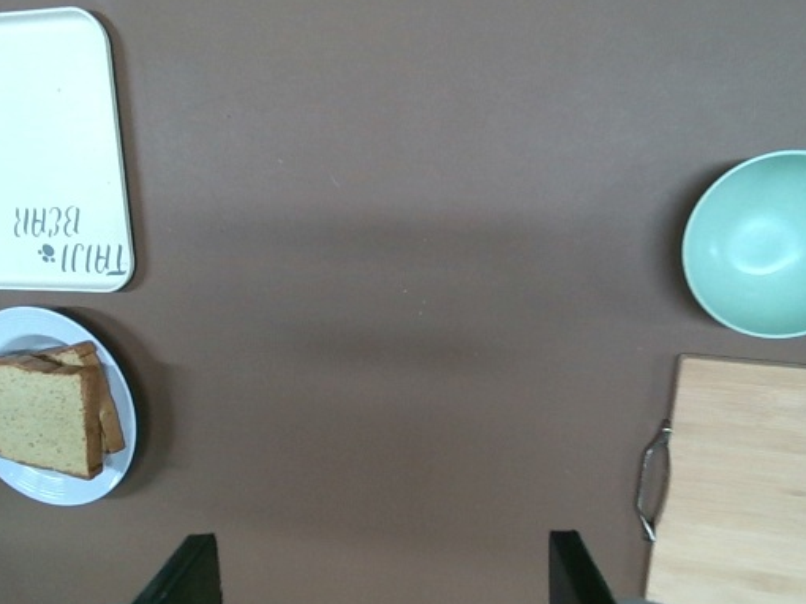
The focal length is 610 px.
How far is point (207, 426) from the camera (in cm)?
63.5
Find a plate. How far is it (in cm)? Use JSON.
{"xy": [16, 329], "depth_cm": 62.6}
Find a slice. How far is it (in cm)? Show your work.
Location: (30, 407)
Edge pixels: (33, 356), (33, 465)
Span in the image = 465 - 356 = 109 px
True span ≈ 10.9 cm
Depth = focal length * true span / span in the image = 610 * 10.9 / 109 = 61.0 cm
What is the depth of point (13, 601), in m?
0.756
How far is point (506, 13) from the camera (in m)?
0.488
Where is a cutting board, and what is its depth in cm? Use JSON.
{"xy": [792, 530], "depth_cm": 51.4}
